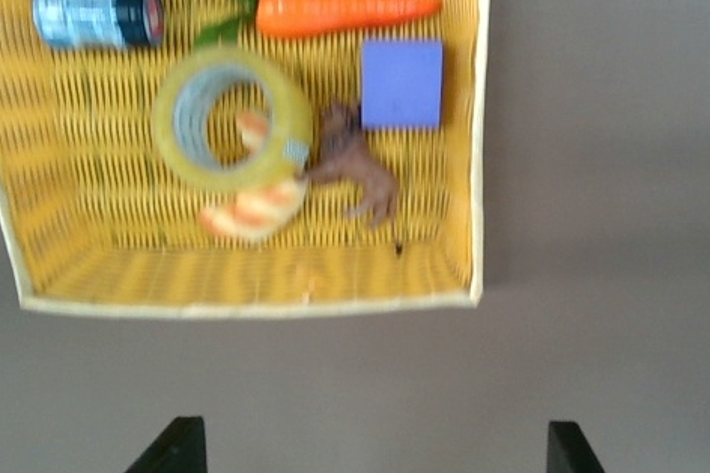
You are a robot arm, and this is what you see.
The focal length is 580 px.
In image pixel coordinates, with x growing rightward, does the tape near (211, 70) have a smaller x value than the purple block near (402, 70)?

yes

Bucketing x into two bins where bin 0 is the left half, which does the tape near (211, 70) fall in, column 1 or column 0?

column 0

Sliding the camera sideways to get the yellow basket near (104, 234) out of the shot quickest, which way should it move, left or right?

right

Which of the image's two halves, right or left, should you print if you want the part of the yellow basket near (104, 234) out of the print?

right

